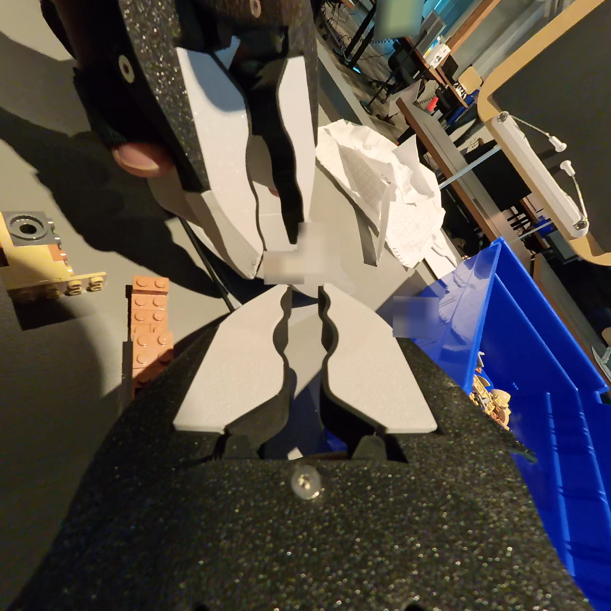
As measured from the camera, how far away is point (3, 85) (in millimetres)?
144

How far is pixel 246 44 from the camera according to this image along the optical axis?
0.11 meters

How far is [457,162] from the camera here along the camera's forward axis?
1.64m

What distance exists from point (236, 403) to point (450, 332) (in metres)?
0.14

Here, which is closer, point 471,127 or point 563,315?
point 563,315

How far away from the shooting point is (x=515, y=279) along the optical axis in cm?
29.6

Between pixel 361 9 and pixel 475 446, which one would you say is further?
pixel 361 9

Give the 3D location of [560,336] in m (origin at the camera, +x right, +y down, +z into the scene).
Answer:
(0.291, 0.035, 0.293)

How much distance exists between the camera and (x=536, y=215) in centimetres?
319.5

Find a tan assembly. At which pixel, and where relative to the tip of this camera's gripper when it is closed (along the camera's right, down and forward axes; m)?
(36, 261), offset (-0.113, -0.009, -0.036)

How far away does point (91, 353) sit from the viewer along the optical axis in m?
0.12

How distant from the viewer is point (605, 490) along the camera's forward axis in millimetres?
212

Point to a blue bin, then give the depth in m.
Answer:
(529,363), 0.319 m

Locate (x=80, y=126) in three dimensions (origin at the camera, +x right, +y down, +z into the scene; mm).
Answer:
(-142, -113, 161)

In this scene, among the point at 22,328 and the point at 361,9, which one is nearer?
the point at 22,328

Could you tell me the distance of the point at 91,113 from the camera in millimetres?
90

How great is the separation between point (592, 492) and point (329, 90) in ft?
2.09

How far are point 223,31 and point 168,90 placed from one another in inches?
1.25

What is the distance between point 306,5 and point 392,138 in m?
4.48
